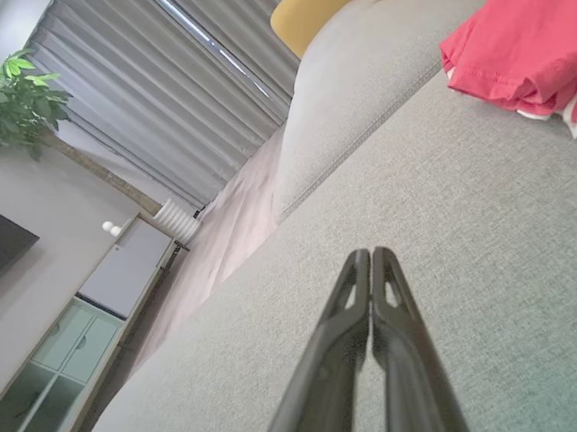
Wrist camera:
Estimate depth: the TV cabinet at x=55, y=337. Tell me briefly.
2.19 meters from the camera.
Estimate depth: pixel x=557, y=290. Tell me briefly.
0.13 meters from the camera.
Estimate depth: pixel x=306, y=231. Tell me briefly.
0.37 meters from the camera.
